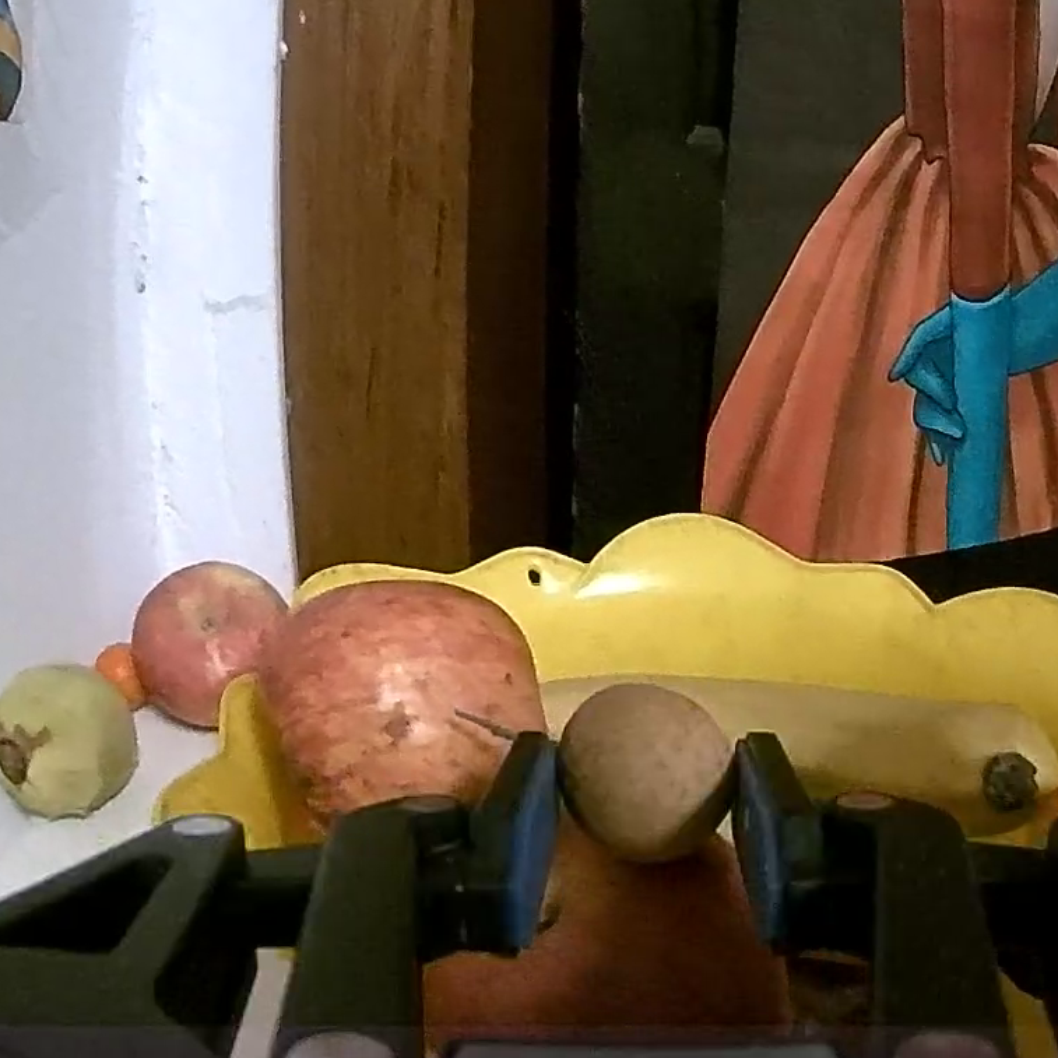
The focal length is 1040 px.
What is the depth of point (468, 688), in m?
0.19
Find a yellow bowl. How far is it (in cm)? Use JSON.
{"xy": [692, 596], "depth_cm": 30.1}
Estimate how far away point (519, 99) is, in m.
0.48
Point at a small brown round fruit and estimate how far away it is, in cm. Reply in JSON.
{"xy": [646, 765], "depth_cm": 14.5}
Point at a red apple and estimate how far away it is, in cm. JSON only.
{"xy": [211, 621], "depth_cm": 36.2}
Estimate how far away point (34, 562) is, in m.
0.33
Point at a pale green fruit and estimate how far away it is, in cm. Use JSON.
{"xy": [56, 734], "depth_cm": 29.7}
